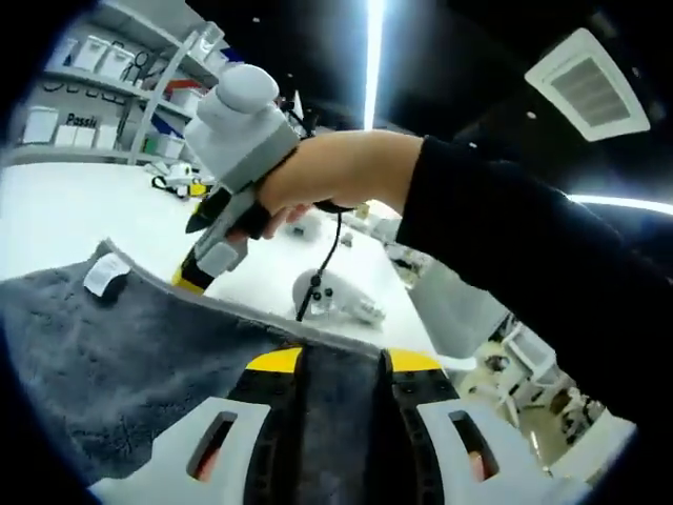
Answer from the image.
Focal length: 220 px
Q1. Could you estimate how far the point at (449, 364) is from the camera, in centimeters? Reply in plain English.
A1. The point at (449, 364) appears at a camera distance of 37.7 centimeters.

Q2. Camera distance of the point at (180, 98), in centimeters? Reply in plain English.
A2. The distance between the lens and the point at (180, 98) is 151.1 centimeters.

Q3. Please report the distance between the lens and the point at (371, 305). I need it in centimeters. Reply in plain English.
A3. The point at (371, 305) is at a depth of 28.9 centimeters.

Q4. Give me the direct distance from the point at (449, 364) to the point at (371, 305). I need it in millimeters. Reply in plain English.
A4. Measured point to point, the point at (449, 364) and the point at (371, 305) are 258 millimeters apart.

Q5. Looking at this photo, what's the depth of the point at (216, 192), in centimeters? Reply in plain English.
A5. In this image, the depth of the point at (216, 192) is roughly 20.4 centimeters.

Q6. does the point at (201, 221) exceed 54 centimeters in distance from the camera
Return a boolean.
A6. False

